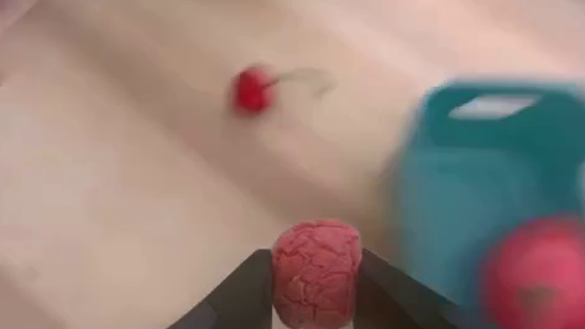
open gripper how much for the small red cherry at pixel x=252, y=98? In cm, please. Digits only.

2.2

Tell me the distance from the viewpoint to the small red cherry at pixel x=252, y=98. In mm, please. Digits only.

238

